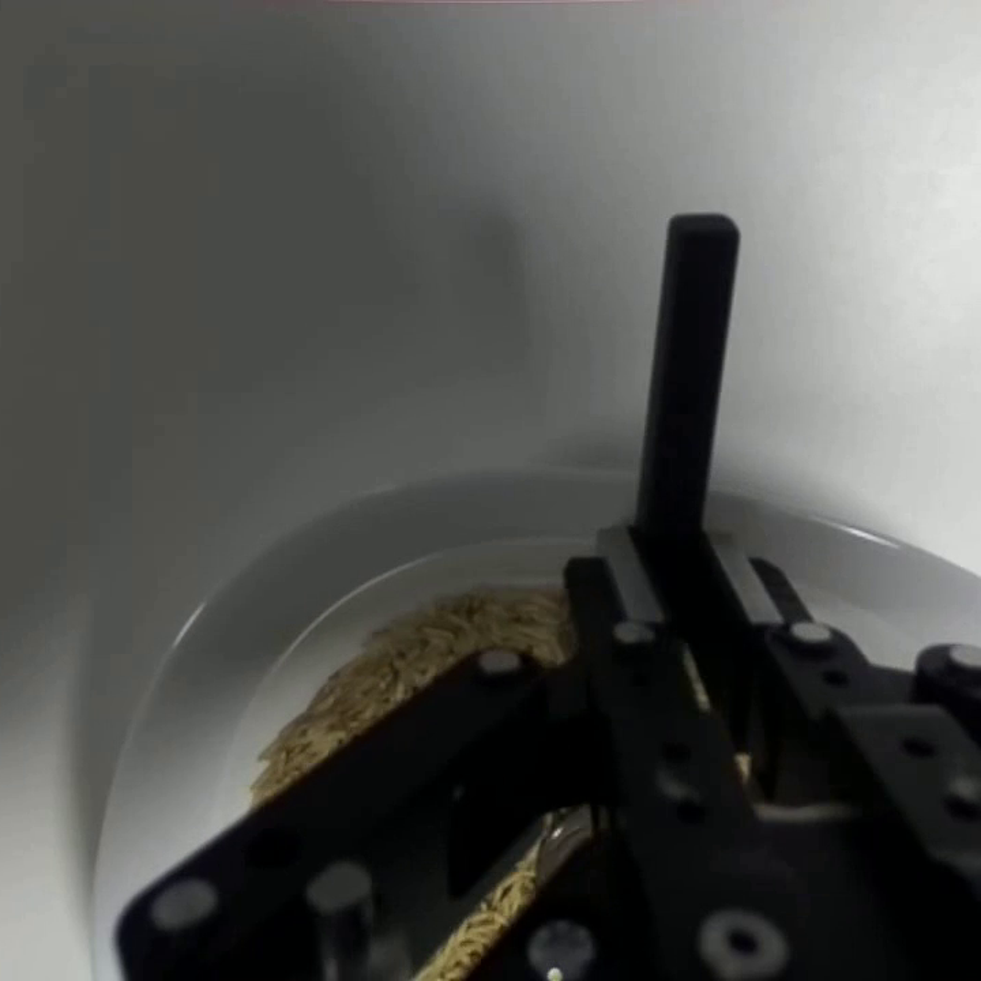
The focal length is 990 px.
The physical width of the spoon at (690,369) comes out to 11mm.
